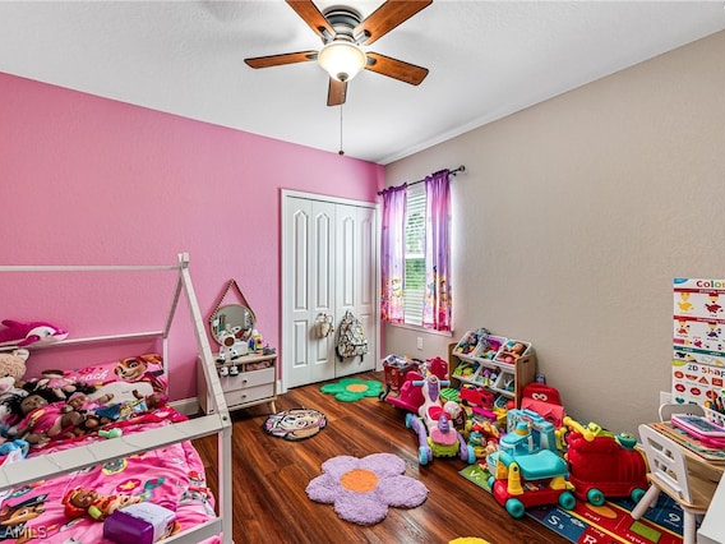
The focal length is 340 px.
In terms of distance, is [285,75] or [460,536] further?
[285,75]

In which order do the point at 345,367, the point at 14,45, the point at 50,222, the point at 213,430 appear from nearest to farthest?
the point at 213,430 < the point at 14,45 < the point at 50,222 < the point at 345,367

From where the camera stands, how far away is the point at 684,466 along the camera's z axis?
1401 mm

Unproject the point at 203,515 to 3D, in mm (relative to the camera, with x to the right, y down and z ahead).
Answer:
(-608, 931, 1300)

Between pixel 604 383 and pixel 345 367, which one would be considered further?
pixel 345 367

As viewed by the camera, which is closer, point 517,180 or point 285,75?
point 285,75

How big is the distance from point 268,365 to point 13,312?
1.80 meters

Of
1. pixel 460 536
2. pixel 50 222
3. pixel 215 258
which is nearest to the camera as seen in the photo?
pixel 460 536

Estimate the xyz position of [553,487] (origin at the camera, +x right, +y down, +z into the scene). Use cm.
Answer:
(105, 118, 185)

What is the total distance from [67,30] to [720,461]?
12.6 ft

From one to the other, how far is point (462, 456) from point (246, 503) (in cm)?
137

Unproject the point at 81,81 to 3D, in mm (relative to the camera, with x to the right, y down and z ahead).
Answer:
(-1993, -1353, 2412)

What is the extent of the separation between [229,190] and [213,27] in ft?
4.98

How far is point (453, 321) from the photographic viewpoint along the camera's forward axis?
3382 mm

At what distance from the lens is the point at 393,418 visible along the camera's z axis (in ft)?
9.64

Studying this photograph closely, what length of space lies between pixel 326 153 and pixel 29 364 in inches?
123

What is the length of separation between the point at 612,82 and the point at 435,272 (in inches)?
77.8

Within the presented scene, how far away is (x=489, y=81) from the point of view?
7.94 feet

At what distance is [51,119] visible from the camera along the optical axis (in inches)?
96.7

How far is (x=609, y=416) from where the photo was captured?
7.53ft

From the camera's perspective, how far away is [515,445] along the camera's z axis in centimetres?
200

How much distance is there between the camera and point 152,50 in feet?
6.82

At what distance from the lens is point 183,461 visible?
5.61ft
